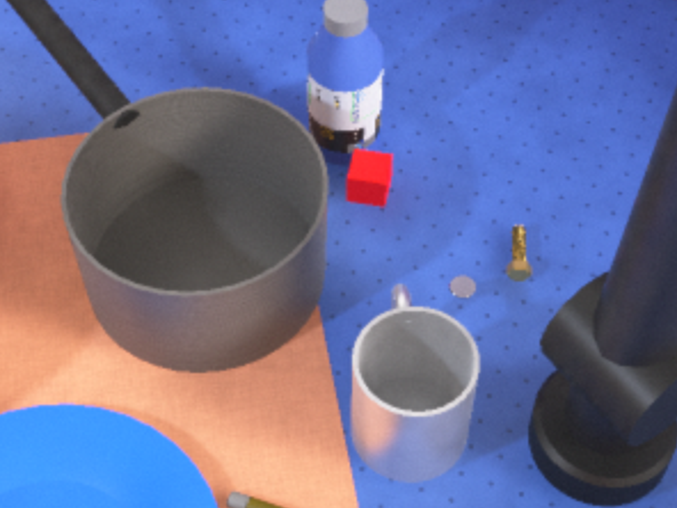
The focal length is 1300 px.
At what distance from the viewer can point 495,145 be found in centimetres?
98.0

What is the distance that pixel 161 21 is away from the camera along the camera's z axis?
1055 millimetres

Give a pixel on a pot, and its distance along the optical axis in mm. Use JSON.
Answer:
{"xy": [184, 209], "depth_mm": 937}

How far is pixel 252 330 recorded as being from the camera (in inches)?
32.91

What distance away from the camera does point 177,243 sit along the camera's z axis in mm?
920

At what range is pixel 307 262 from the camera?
2.713 ft
